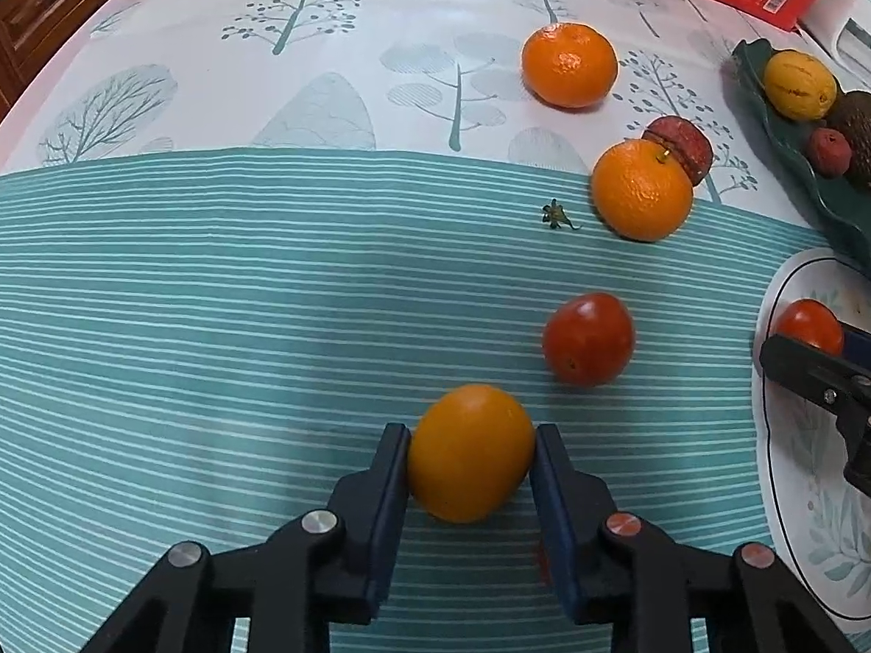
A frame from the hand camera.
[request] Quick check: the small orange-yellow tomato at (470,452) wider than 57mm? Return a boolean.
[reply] False
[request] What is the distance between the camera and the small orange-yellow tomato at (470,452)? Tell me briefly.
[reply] The small orange-yellow tomato at (470,452) sits 100mm from the camera.
